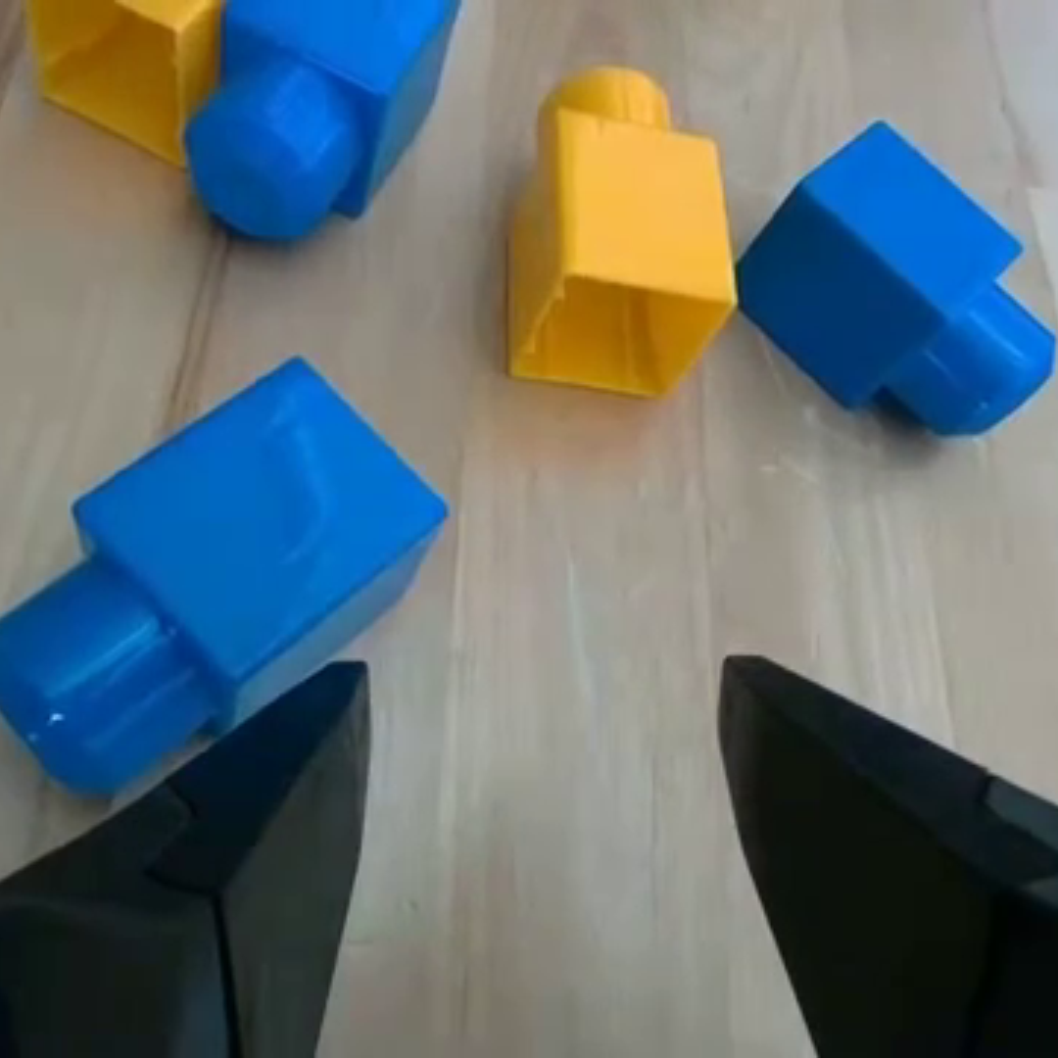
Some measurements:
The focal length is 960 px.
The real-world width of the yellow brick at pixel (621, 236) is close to 40 millimetres.
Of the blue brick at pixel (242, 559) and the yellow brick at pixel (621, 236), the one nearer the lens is the blue brick.
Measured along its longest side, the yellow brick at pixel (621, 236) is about 59 millimetres.
